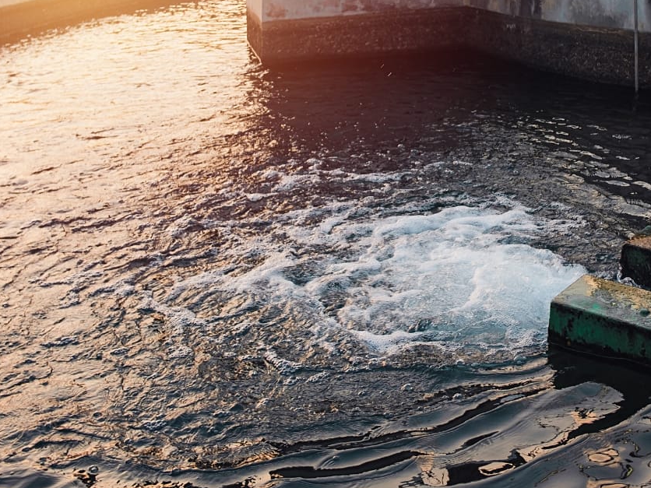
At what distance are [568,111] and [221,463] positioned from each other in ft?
30.9

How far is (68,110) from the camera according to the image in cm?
1418

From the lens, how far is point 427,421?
5.48 m

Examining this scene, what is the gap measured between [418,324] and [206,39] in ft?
50.4

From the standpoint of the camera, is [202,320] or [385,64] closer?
[202,320]

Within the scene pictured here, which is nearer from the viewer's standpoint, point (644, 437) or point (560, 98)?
point (644, 437)

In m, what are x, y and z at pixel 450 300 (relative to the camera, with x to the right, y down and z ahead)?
(0.89, 0.40, 7.04)

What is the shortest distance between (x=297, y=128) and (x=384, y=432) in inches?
308

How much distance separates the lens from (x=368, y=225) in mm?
8879

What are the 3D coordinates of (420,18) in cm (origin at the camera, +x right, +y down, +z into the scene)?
(170, -406, 1779)

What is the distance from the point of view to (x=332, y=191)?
9998 mm

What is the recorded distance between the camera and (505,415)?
553cm

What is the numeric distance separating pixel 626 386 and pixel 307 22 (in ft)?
41.0

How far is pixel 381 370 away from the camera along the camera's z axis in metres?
6.02

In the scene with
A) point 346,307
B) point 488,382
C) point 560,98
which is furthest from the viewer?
point 560,98

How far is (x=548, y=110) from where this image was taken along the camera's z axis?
13.3 metres

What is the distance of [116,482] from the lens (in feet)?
16.2

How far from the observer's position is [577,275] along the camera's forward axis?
7557mm

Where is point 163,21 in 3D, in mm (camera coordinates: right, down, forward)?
(-4023, -5543, 24512)

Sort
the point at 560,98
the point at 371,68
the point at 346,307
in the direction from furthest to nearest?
the point at 371,68, the point at 560,98, the point at 346,307

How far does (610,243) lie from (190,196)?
13.4 ft

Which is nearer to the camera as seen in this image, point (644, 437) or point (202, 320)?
point (644, 437)

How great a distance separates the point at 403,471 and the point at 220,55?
14527 millimetres
